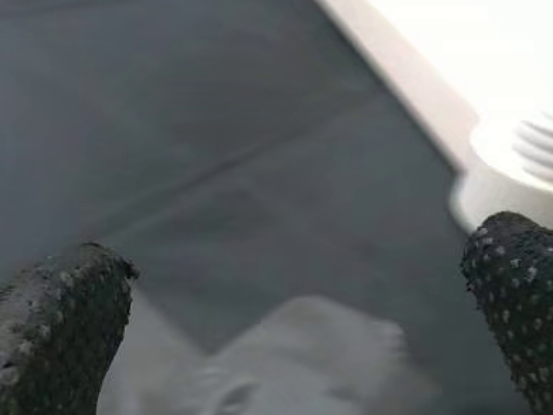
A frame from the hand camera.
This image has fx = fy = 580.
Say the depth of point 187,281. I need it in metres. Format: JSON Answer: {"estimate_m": 0.197}
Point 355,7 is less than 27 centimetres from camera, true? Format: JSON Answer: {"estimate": false}
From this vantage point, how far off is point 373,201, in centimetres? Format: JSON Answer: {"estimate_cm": 24.4}
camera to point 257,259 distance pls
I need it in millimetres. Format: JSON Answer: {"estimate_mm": 209}
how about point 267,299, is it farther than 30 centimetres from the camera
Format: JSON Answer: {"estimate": false}
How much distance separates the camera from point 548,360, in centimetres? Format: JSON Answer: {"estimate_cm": 7.7}
